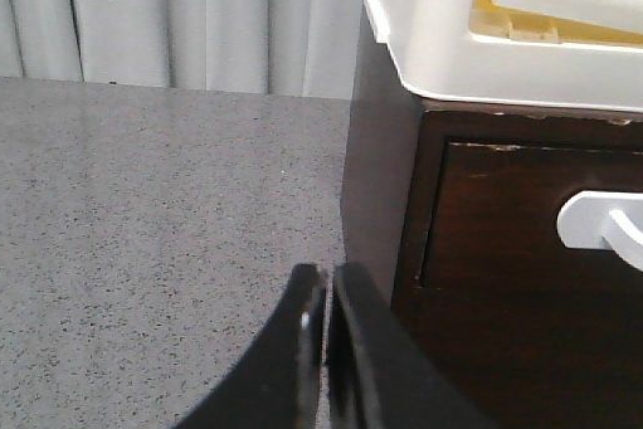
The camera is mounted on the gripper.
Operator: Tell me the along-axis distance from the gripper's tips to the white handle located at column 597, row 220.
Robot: Along where the gripper points, the separation between its tips and the white handle located at column 597, row 220 is 15.2 cm.
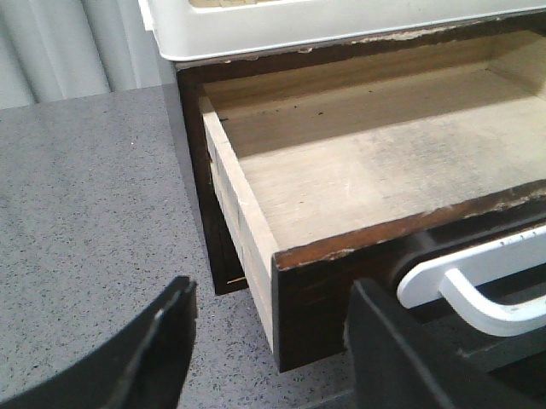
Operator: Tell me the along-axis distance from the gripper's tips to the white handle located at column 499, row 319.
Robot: Along where the gripper points, the separation between its tips and the white handle located at column 499, row 319 is 3.8 cm.
